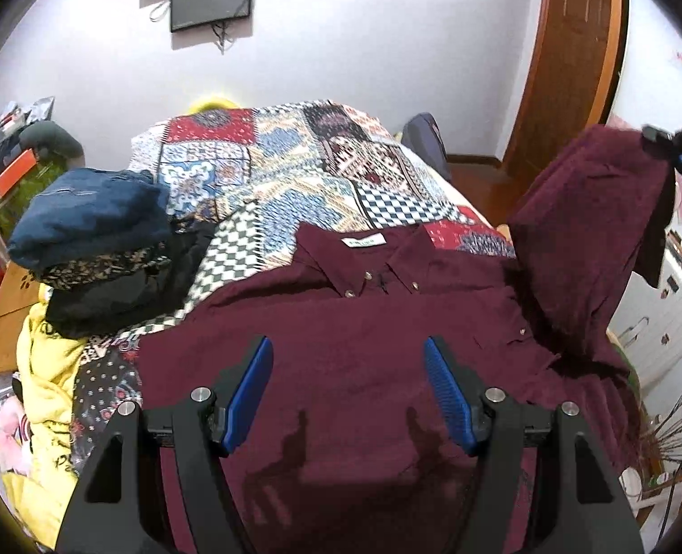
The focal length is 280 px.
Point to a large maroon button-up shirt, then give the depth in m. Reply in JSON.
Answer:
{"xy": [370, 339], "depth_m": 0.272}

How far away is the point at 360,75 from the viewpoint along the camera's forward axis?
128.4 cm

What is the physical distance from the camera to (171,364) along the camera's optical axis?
23.3cm

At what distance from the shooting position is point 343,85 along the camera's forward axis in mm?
1314

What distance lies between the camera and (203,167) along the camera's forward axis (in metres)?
0.54

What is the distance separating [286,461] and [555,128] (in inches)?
89.53

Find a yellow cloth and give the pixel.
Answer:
(46,384)

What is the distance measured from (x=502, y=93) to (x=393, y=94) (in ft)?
3.24

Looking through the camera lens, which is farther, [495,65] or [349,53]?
[495,65]

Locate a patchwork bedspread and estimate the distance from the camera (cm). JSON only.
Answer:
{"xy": [280, 169], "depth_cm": 57.5}

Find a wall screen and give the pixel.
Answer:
(211, 1)

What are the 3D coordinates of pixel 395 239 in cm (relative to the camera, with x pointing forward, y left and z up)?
(38.9, -7.8, 5.3)

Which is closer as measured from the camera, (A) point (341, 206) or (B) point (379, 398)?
(B) point (379, 398)

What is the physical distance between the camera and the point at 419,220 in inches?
19.10

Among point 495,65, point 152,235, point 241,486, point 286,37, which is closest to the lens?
point 241,486

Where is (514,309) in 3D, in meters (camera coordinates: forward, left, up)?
(0.320, -0.234, -0.046)

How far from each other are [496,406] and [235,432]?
76mm

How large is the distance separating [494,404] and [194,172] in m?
0.65

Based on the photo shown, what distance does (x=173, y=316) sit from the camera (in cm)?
34.0

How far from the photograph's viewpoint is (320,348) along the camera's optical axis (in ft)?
0.84

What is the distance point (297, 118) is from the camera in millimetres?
715
